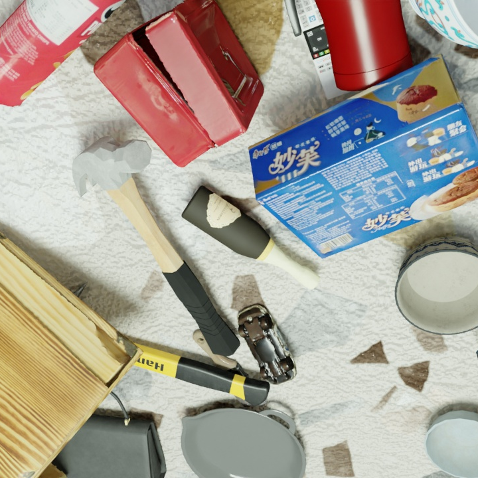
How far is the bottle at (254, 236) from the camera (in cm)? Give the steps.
Endpoints: (190, 200), (318, 283)
Actual size: about 18.5 cm
Apparent size = sqrt((318 - 190)^2 + (283 - 200)^2) = 153 px
Focal length: about 610 px
Depth = focal length * actual size / apparent size = 610 * 18.5 / 153 = 73.8 cm
